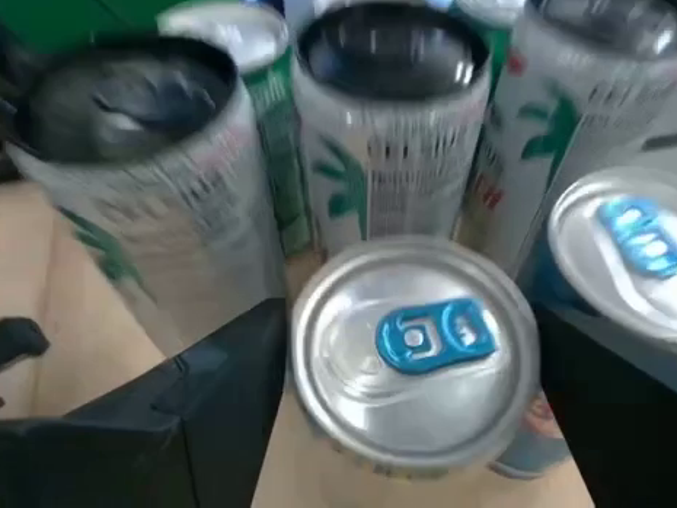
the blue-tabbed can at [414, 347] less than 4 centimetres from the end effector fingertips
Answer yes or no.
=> Yes.
